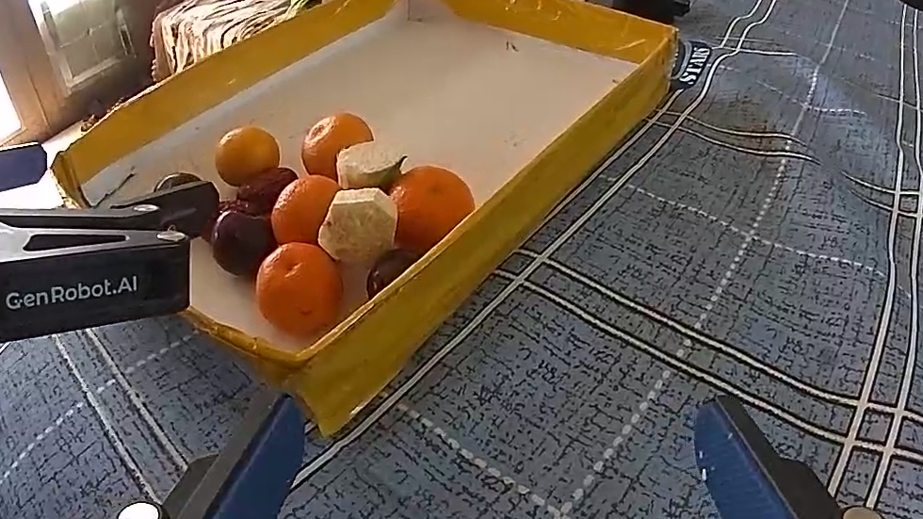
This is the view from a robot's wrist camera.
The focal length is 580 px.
object width the pale beige cut fruit chunk at (357, 228): 2.7cm
the tray or the small orange at (430, 199) farther away: The tray
